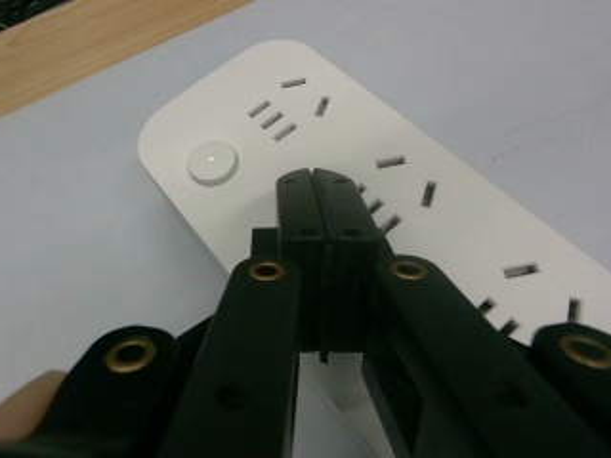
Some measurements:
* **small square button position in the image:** not in this picture
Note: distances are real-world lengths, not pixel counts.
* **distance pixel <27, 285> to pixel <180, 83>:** 10.6 cm
